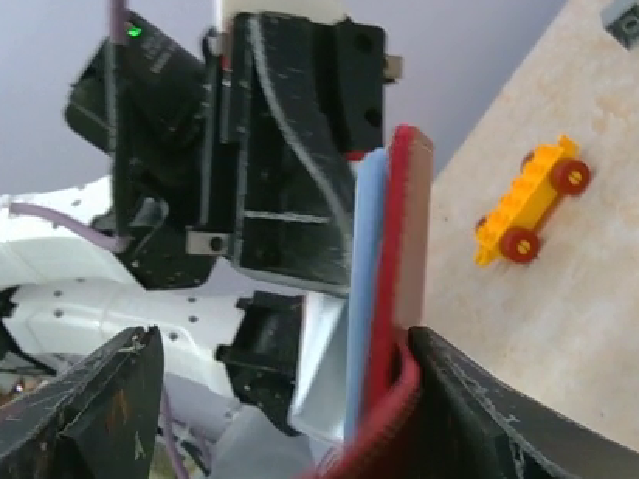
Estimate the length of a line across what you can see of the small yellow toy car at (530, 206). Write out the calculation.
Physical size ≈ 11.2 cm
Edge pixels: (489, 263), (576, 145)
Size in pixels = √((576 − 489)² + (263 − 145)²) = 147 px
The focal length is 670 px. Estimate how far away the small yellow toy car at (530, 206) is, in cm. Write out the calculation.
Depth = focal length × physical size ÷ size in pixels = 670 × 11.2 ÷ 147 = 51.0 cm
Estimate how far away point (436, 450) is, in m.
0.12
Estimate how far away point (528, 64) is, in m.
0.71
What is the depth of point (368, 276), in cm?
13.1
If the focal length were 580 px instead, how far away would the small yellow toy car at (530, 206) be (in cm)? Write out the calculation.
Depth = focal length × physical size ÷ size in pixels = 580 × 11.2 ÷ 147 = 44.2 cm
